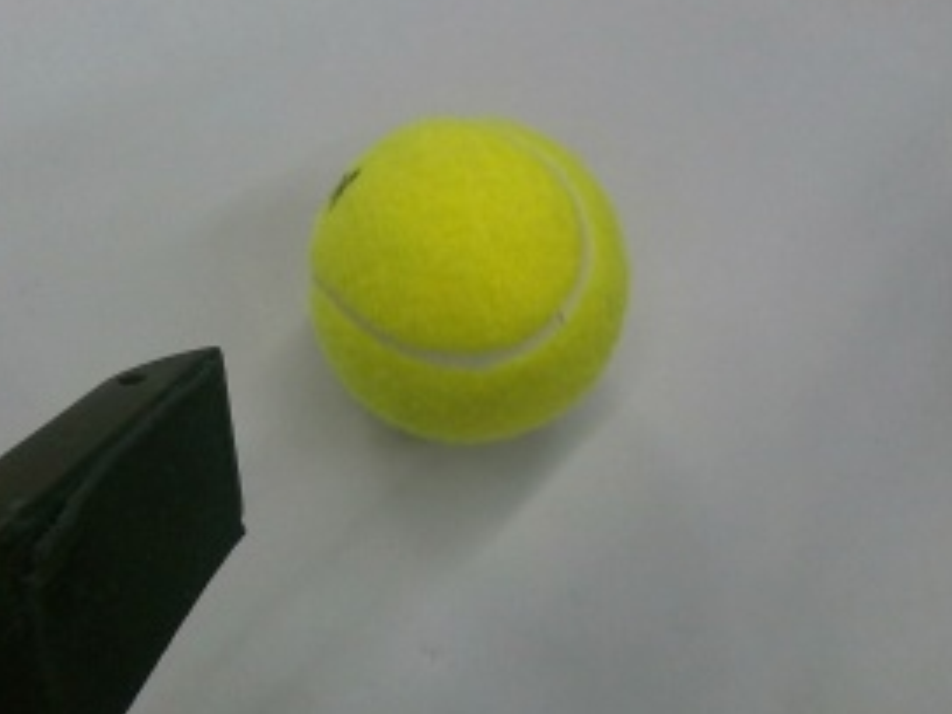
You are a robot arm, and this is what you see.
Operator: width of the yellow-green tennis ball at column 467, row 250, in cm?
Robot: 5.9
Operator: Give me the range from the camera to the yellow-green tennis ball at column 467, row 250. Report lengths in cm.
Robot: 12.8
